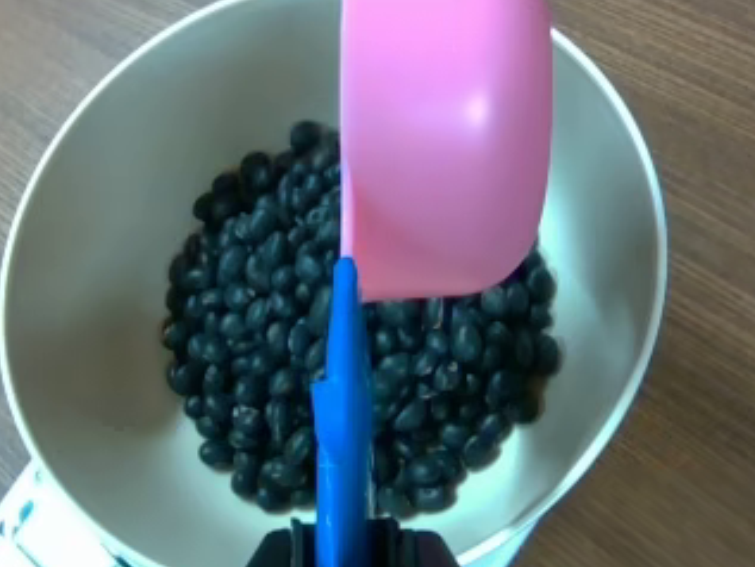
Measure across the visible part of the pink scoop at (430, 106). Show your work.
True size ~ 3.5 cm
Edge pixels: (341, 106), (551, 106)
Size in the image = 551 - 341 = 210 px
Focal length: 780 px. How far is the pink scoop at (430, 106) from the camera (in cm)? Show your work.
Depth = focal length * true size / size in the image = 780 * 3.5 / 210 = 13.0 cm
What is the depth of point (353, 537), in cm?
8.1
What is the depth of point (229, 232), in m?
0.245
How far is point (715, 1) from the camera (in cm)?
31.0
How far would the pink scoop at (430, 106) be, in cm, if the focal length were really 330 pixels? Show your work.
Depth = focal length * true size / size in the image = 330 * 3.5 / 210 = 5.5 cm
